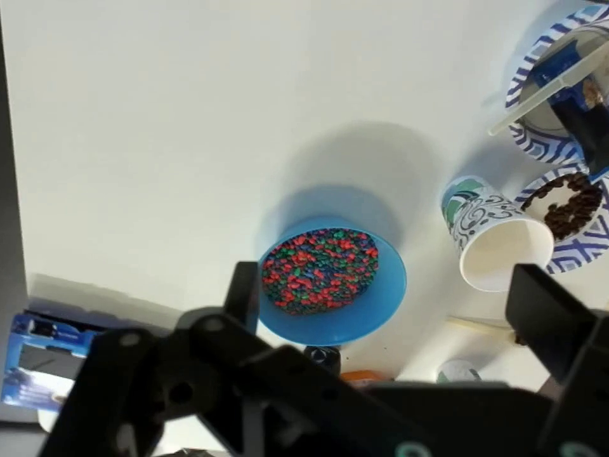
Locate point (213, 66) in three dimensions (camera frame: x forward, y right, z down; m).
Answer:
(0.439, -0.086, -0.153)

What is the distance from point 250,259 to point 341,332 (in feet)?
0.48

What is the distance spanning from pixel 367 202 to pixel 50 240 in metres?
0.37

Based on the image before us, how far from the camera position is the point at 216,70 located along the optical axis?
17.37 inches

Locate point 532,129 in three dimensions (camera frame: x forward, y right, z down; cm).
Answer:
(48.7, 23.5, -10.2)

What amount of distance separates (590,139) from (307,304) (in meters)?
0.35

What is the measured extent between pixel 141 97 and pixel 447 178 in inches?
13.13

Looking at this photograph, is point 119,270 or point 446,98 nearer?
point 446,98

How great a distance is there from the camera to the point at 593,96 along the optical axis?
452 millimetres

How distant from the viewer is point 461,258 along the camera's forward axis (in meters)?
0.44

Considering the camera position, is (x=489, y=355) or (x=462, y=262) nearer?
(x=462, y=262)

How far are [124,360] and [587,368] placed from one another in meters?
0.10

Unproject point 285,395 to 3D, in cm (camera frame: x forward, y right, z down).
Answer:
(8.4, -0.4, 3.0)

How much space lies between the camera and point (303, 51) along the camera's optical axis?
43.7 centimetres

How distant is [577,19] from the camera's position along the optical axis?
0.41m

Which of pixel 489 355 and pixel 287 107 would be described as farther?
pixel 489 355

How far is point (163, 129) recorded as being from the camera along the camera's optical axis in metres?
0.47

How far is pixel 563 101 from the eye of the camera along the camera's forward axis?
45.9 centimetres

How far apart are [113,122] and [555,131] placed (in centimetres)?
45.4

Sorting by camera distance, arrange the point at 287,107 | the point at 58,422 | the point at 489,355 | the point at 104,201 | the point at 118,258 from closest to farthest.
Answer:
1. the point at 58,422
2. the point at 287,107
3. the point at 104,201
4. the point at 118,258
5. the point at 489,355

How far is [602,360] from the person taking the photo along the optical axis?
0.10 m

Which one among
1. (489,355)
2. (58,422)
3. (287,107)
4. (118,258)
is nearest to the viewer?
(58,422)

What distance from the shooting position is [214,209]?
0.52m
